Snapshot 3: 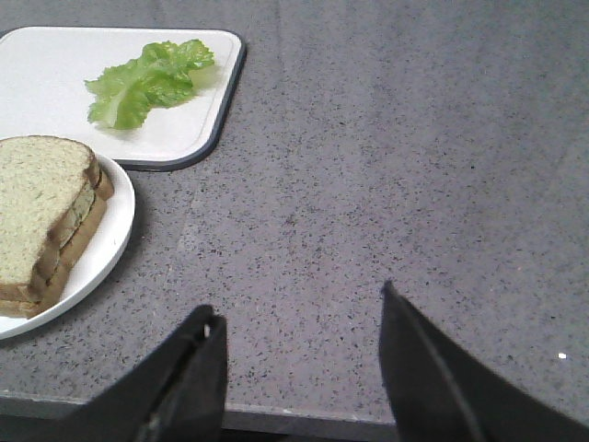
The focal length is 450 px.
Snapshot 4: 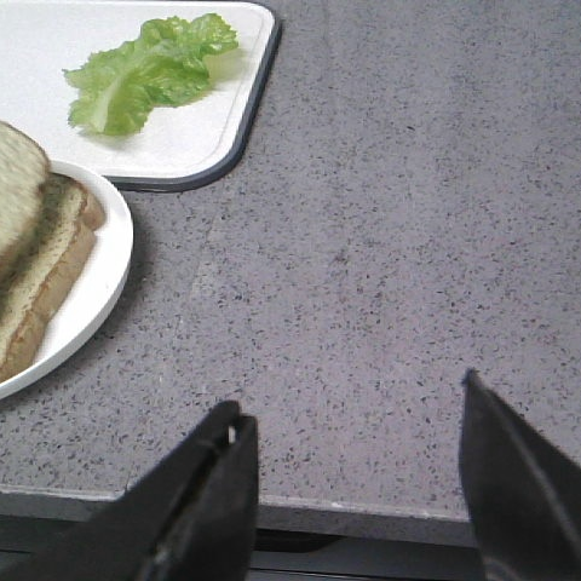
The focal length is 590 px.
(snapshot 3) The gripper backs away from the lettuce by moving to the right.
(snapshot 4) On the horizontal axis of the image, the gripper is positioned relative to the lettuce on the right.
